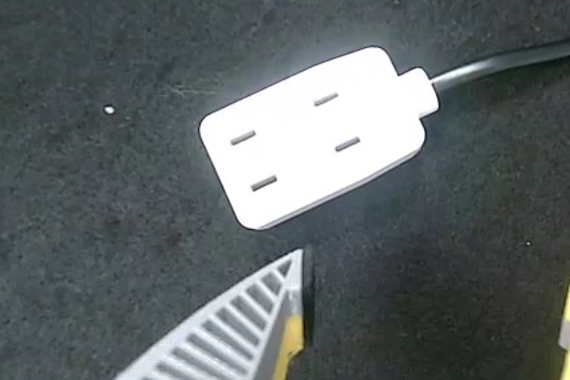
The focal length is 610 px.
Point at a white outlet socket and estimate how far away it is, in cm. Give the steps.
Location: (316, 137)
Edge pixels: (220, 179), (433, 81)
Span in the image = √((433 - 220)² + (179 - 81)²) = 234 px
Actual span ≈ 5.7 cm
Distance from the camera = focal length · actual span / span in the image = 610 · 5.7 / 234 = 14.9 cm
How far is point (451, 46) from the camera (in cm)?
16.3
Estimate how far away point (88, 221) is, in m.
0.161
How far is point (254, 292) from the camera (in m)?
0.117
